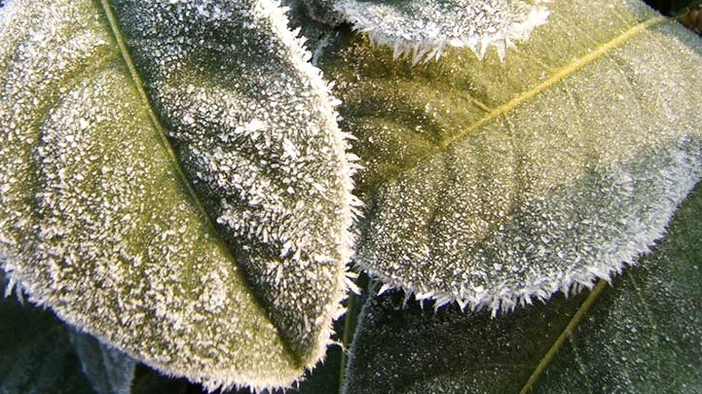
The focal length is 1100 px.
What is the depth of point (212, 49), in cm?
15.8
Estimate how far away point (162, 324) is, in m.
0.149
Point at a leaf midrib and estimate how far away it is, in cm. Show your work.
Pixel: (530, 94)
Edge pixels: (366, 191), (661, 16)
Size in pixels = sqrt((661 - 366)^2 + (191 - 16)^2) = 343 px
Physical size ≈ 5.5 cm
Depth = focal length * physical size / size in pixels = 1100 * 5.5 / 343 = 17.6 cm
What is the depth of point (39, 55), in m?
0.160
